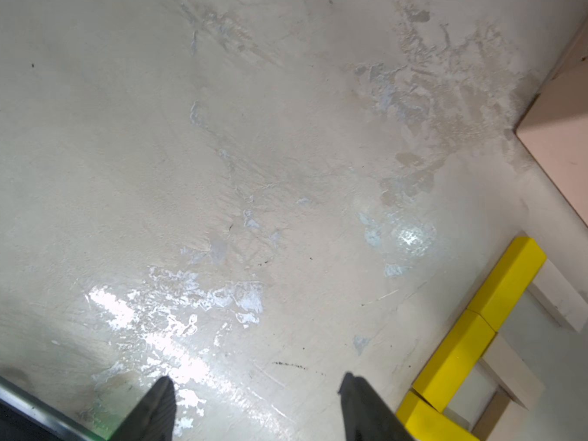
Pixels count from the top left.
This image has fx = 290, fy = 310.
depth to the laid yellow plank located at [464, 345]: 27.4 cm
